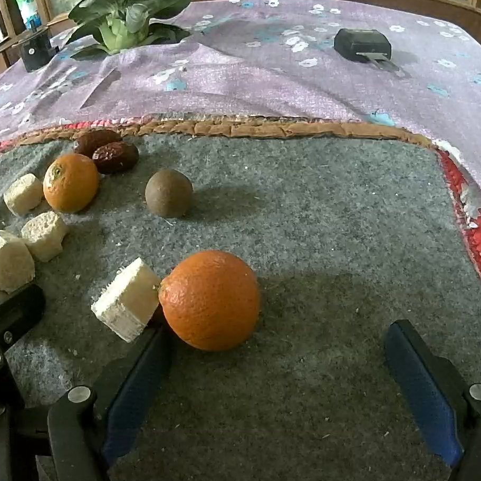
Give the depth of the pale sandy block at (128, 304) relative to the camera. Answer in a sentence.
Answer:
The distance between the lens and the pale sandy block at (128, 304) is 10.1 cm.
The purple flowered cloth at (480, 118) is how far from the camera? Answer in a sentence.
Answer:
The z-distance from the camera to the purple flowered cloth at (480, 118) is 22.0 cm.
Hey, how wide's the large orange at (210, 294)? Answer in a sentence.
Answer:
The width of the large orange at (210, 294) is 3.2 cm.
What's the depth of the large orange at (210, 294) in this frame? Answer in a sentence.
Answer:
From the lens, the large orange at (210, 294) is about 9.7 cm away.
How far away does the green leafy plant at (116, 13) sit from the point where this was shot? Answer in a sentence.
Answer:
The scene depth at the green leafy plant at (116, 13) is 27.7 cm.
